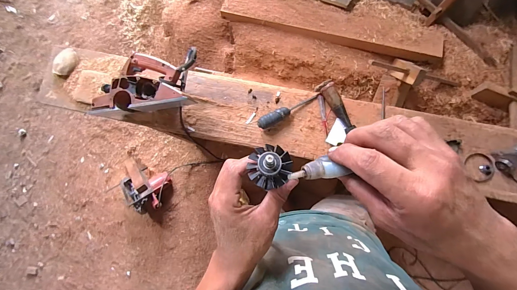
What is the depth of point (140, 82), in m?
0.660
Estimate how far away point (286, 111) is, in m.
0.715
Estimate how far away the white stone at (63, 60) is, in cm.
80.3
